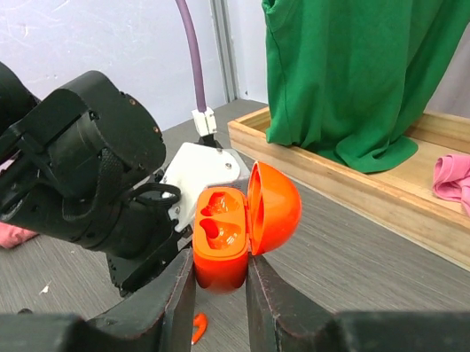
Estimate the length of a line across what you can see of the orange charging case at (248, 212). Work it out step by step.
Actual span ~ 4.6 cm
Edge pixels: (194, 265), (285, 176)
Span in the image = sqrt((285 - 194)**2 + (265 - 176)**2) = 127 px
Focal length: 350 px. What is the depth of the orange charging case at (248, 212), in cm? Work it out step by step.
Depth = focal length * actual span / span in the image = 350 * 4.6 / 127 = 12.7 cm
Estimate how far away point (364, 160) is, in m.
0.520
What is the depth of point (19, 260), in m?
0.492
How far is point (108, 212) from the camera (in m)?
0.252
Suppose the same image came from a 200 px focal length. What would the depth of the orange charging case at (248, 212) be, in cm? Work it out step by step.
Depth = focal length * actual span / span in the image = 200 * 4.6 / 127 = 7.2 cm
